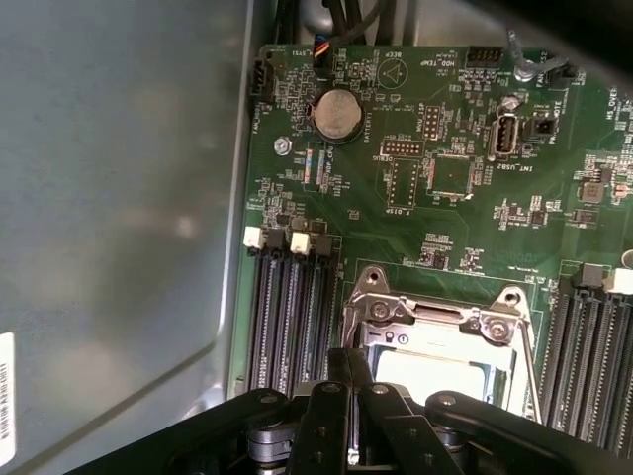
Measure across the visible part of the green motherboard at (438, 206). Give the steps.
Physical size ~ 10.0 cm
Endpoints: (425, 295), (462, 48)
Size in the image = sqrt((462 - 425)**2 + (295 - 48)**2) = 250 px
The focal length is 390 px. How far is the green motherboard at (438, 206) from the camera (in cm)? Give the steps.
Distance = focal length * physical size / size in the image = 390 * 10.0 / 250 = 15.6 cm
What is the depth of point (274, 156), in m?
0.176
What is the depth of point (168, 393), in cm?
14.7
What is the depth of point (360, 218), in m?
0.168
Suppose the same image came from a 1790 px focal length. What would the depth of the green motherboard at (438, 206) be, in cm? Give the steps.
Distance = focal length * physical size / size in the image = 1790 * 10.0 / 250 = 71.6 cm
